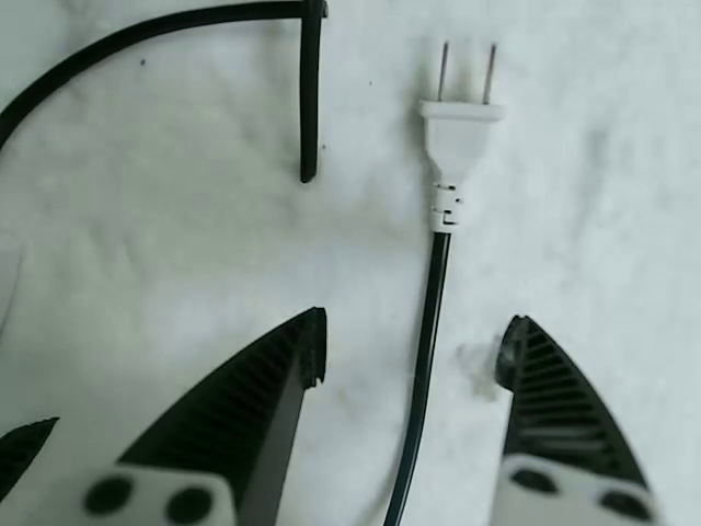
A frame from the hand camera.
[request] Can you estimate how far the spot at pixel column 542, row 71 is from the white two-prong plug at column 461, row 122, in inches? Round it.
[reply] 1 in
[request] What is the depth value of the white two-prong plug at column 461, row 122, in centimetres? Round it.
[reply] 14 cm
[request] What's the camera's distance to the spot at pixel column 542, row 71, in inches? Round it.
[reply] 6 in
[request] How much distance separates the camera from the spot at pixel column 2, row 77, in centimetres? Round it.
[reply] 15 cm
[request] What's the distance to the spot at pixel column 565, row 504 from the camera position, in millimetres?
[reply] 73 mm
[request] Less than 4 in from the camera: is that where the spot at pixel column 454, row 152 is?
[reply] no
